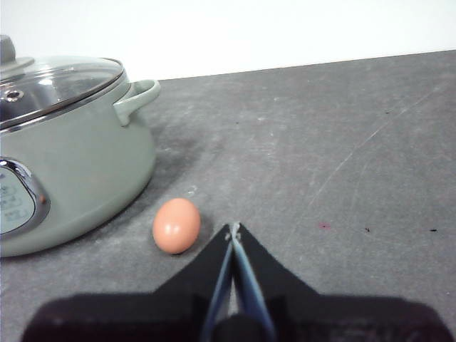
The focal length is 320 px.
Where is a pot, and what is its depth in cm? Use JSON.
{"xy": [70, 177], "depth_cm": 29.1}
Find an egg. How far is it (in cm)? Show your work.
Pixel: (176, 225)
Edge pixels: (176, 198), (176, 254)
Apparent span = 254 - 198 = 56 px
Real span ~ 5.3 cm
Depth = focal length * real span / apparent span = 320 * 5.3 / 56 = 30.3 cm
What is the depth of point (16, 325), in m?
0.260
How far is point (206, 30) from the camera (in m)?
0.741
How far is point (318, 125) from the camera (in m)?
0.474
